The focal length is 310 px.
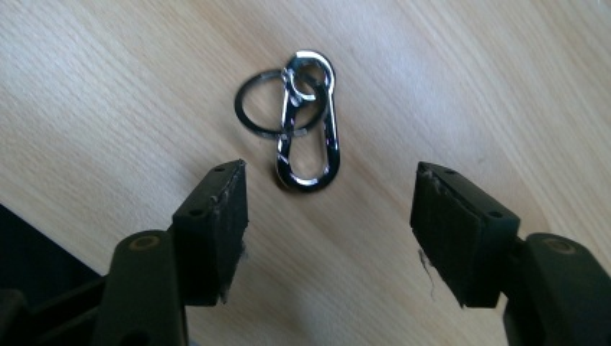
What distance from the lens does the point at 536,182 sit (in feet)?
0.433

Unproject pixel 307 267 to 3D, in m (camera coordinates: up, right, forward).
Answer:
(-0.037, 0.001, 0.123)

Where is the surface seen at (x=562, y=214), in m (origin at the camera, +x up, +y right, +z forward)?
(-0.018, 0.113, 0.136)

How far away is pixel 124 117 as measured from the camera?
105mm

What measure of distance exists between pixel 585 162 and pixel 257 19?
0.485ft

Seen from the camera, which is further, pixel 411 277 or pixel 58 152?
pixel 411 277

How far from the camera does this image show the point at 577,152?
0.435ft

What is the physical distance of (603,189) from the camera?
0.451ft

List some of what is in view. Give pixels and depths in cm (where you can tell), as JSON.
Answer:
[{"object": "silver carabiner", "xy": [309, 136], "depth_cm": 11.5}, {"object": "key ring", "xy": [245, 114]}]

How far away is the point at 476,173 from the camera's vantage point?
0.127 metres

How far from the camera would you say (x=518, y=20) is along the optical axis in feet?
0.393

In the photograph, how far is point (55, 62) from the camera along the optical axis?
0.327 ft

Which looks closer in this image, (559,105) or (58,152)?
(58,152)

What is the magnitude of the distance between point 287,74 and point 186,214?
63mm

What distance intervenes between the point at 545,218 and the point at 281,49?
132mm

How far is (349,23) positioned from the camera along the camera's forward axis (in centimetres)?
11.1

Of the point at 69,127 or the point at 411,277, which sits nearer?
the point at 69,127
